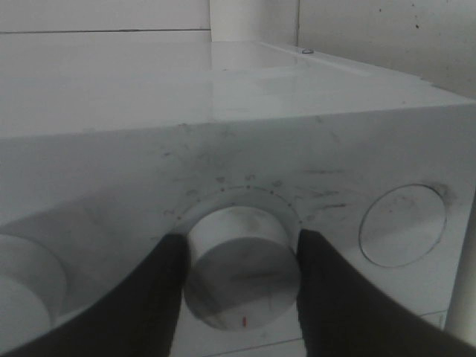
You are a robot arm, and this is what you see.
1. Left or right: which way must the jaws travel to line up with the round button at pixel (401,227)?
Right.
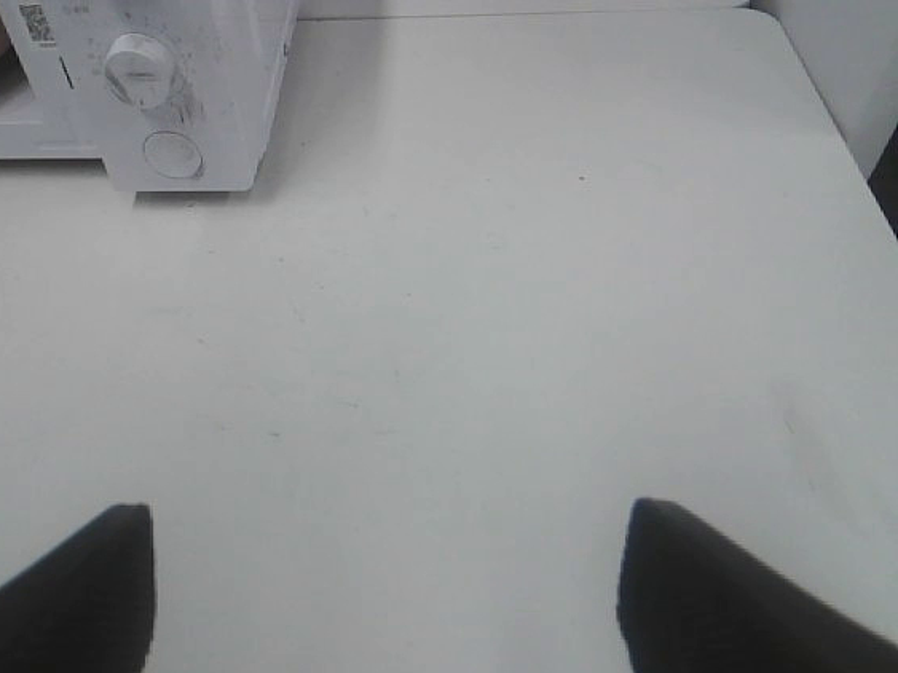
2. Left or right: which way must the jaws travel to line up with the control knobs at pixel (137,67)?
Left.
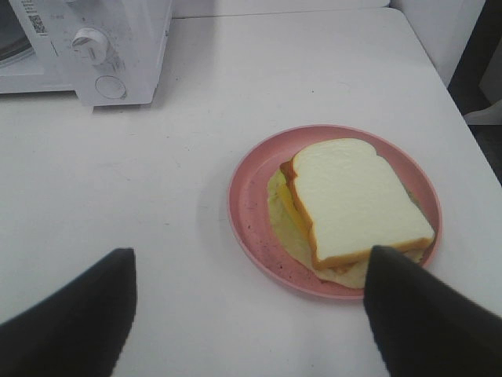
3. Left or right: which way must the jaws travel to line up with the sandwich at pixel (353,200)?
Right.
